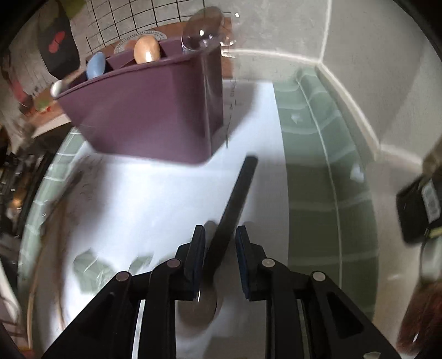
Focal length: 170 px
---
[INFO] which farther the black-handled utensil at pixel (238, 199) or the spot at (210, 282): the black-handled utensil at pixel (238, 199)
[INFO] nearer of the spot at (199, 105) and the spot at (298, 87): the spot at (199, 105)
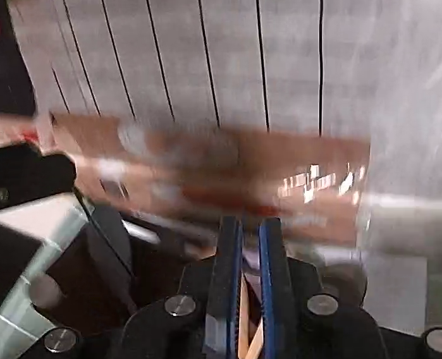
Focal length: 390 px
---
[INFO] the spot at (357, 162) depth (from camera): 0.290 m
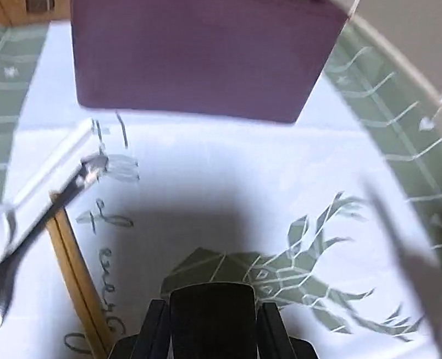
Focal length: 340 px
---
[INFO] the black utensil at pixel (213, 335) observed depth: 0.108 m
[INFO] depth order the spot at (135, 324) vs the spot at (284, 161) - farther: the spot at (284, 161)
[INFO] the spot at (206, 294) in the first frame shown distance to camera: 0.110 m
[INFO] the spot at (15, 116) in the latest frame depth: 0.219 m
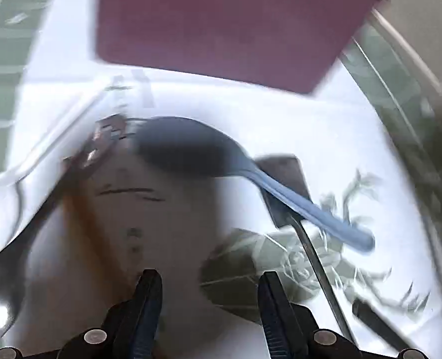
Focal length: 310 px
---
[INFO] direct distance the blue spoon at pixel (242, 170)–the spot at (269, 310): 0.095 m
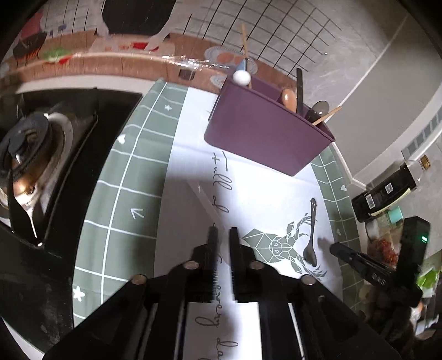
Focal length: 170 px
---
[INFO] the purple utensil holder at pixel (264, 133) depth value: 0.224 m
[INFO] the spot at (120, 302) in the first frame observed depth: 0.048 m
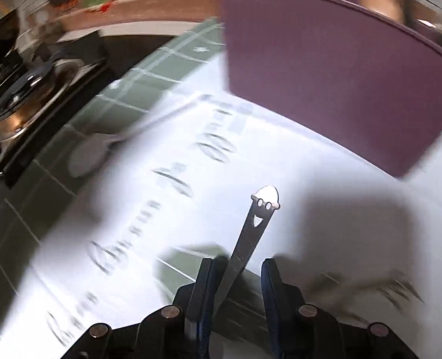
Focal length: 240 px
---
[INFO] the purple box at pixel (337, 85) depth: 0.135 m
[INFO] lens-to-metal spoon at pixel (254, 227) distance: 0.139 m
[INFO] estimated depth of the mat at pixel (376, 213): 0.137 m
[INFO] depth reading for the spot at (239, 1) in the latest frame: 0.130 m
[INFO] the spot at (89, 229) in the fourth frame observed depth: 0.131 m
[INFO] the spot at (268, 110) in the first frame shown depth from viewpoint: 0.201 m
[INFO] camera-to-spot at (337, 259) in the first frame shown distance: 0.108 m
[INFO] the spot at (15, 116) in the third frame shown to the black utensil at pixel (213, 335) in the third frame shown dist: 0.216 m
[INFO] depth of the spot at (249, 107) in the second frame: 0.290 m
